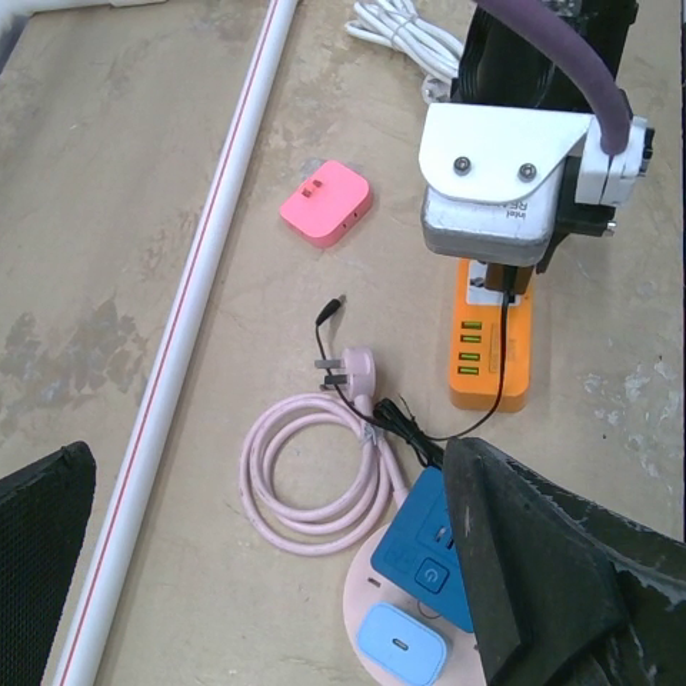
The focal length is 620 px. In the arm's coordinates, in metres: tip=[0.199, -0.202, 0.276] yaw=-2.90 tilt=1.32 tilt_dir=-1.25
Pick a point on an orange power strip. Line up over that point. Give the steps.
Orange power strip: at (476, 336)
Spot straight below the gripper: (401, 551)
Offset right in the image ≈ 0.047 m
Offset up in the image ≈ 0.137 m
Image right, in the arm's axes = (cos(yaw), sin(yaw)) = (cos(-2.90), sin(-2.90)) = (-0.971, -0.239)
Image up, in the arm's axes = (-sin(yaw), cos(yaw)) = (0.239, -0.971)
Move = offset right · image right + offset up · image up = 0.047 · (-0.971, -0.239) + 0.137 · (0.239, -0.971) = (-0.013, -0.144) m
Goal = tip + move = (0.199, -0.202) + (-0.013, -0.144) = (0.186, -0.346) m
Distance to move = √((-0.013)² + (-0.144)²) = 0.145 m
Lined up to begin with (within 0.02 m)? 0.145 ≥ 0.02, so no
